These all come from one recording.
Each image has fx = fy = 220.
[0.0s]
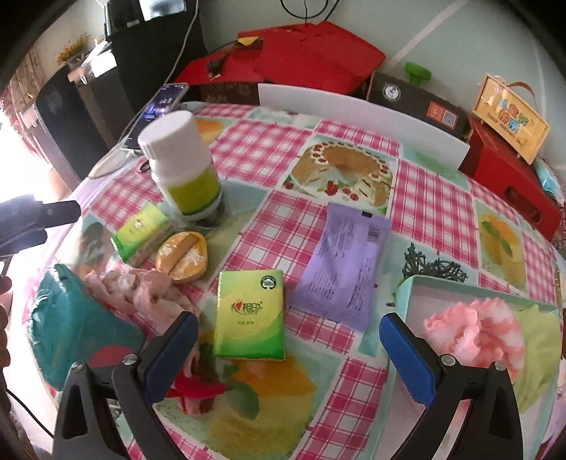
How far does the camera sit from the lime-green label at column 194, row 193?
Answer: 17.5 cm, roughly.
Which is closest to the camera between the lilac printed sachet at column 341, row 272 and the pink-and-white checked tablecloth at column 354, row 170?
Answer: The lilac printed sachet is closer.
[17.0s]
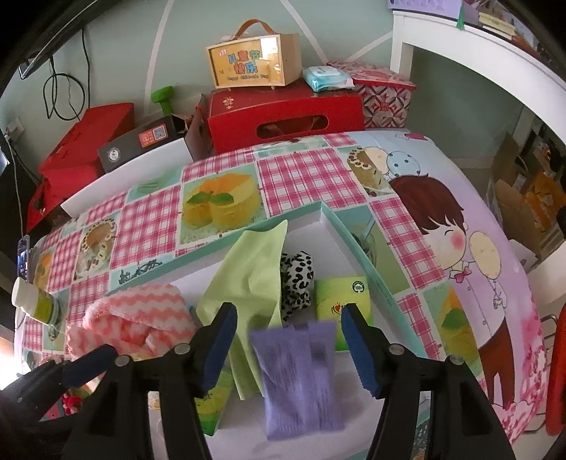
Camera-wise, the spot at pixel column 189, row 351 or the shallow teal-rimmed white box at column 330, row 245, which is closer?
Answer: Should be the spot at pixel column 189, row 351.
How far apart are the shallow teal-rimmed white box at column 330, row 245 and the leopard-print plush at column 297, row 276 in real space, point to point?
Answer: Roughly 8.0 cm.
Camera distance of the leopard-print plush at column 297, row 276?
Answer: 16.0 cm.
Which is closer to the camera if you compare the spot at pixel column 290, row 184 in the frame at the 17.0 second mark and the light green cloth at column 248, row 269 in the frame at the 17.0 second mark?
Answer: the light green cloth at column 248, row 269 in the frame at the 17.0 second mark
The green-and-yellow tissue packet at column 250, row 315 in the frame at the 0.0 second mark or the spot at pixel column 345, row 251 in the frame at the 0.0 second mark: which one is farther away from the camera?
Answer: It would be the spot at pixel column 345, row 251 in the frame at the 0.0 second mark.
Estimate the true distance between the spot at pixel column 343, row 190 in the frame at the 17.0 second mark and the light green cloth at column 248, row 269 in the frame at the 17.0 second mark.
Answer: ~16.4 cm
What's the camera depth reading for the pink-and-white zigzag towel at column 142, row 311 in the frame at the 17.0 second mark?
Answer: 14.1 cm, roughly.
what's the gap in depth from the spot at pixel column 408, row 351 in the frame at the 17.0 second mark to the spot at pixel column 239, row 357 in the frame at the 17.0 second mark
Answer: It's 7.8 cm farther away.
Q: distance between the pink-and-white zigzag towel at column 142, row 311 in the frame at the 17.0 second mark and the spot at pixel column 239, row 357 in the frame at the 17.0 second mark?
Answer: I'd say 8.6 cm.
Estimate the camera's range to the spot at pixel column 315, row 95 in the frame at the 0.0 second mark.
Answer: About 31.0 cm from the camera.
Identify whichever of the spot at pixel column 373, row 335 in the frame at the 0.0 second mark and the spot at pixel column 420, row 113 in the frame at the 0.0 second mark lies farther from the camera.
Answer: The spot at pixel column 420, row 113 in the frame at the 0.0 second mark lies farther out.
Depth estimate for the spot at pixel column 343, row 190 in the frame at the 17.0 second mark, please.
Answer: 26.9 cm or so.
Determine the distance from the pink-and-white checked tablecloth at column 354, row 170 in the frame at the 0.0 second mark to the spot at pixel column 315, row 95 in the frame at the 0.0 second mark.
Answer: It comes to 19.4 cm.
